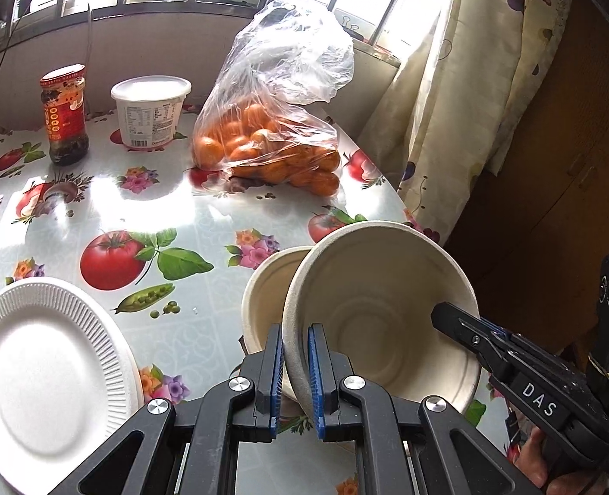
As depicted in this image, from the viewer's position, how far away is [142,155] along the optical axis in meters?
0.304

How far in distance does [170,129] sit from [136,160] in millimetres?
69

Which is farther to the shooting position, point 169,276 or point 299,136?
point 299,136

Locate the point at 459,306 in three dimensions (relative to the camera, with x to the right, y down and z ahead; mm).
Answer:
(105, 38, 154)

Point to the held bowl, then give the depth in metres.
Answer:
(381, 316), 0.180 metres

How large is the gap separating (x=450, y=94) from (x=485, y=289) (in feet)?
2.365

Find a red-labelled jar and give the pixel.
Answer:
[64,115]

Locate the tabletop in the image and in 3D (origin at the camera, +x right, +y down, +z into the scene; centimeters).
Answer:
(191, 217), at (-11.9, -3.4, 26.3)

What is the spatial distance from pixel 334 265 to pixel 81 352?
7.35 inches

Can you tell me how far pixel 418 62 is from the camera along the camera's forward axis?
18.31 inches

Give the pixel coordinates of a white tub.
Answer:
(151, 111)

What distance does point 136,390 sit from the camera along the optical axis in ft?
0.408

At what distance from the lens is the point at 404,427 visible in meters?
0.063

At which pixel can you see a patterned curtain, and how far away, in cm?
(459,117), 39.2 cm

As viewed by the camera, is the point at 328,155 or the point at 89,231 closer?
the point at 89,231

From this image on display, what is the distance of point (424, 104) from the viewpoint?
410mm

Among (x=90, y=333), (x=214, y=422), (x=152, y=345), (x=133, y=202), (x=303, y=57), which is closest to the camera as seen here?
(x=214, y=422)

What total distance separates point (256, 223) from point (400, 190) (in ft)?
1.094

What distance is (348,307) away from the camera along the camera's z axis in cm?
17.0

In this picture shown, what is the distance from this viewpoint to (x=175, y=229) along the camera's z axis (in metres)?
0.246

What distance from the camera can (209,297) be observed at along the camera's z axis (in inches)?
8.39

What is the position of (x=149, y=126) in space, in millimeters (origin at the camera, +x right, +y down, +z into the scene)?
(-206, -168, 287)
